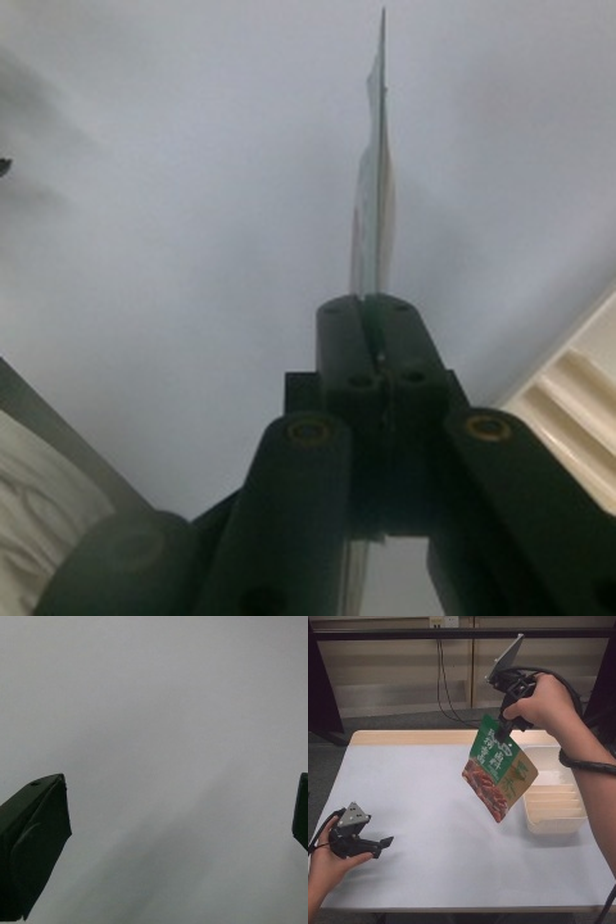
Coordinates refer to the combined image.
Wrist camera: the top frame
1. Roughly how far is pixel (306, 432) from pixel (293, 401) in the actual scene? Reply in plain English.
The actual distance between pixel (306, 432) and pixel (293, 401) is close to 2.1 centimeters.
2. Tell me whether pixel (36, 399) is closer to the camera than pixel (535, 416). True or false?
false
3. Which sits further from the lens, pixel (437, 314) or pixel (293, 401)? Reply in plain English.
Seen from the camera, of pixel (293, 401) and pixel (437, 314) the further one is pixel (437, 314).
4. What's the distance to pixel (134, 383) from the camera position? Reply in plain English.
The image puts pixel (134, 383) at a depth of 40.4 centimeters.
